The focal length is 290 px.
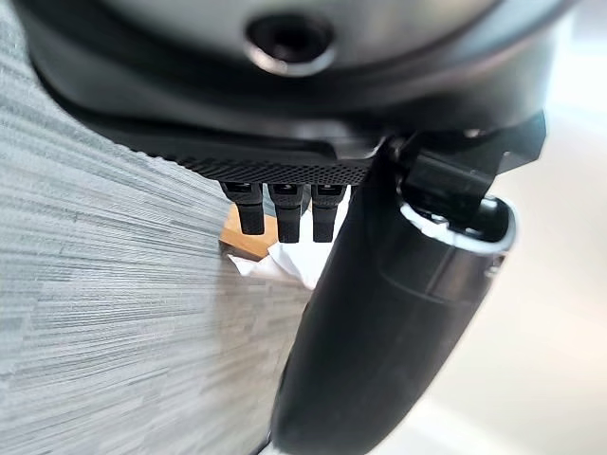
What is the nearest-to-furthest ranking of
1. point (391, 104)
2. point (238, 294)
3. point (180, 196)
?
point (391, 104), point (180, 196), point (238, 294)

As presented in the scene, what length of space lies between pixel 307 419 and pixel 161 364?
0.999m

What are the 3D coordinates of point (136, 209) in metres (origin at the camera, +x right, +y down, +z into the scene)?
(-0.422, -0.067, 0.671)

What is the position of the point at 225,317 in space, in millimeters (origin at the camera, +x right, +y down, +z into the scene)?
(-342, 292, 1070)

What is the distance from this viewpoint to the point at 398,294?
0.054 meters

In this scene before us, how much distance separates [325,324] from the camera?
63 millimetres

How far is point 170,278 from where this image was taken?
807 mm

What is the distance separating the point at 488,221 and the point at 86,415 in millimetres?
1004

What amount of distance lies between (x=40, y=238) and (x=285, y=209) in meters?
0.610

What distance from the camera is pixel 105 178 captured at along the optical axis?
59.3 cm

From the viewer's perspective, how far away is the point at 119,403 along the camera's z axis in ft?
2.603

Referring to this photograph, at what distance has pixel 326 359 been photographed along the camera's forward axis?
0.208 ft

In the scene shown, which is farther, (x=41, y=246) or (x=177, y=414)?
(x=177, y=414)

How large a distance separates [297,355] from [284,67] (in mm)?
61

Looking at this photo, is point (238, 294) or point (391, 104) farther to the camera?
point (238, 294)

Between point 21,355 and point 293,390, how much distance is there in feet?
2.532

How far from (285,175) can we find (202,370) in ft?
3.850

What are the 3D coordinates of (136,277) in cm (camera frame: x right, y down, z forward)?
(-45.4, 9.7, 72.2)

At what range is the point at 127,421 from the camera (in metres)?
0.835

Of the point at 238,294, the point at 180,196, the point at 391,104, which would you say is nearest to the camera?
the point at 391,104

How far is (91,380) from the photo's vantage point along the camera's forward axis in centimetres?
69.9

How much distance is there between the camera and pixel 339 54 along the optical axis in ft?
0.145
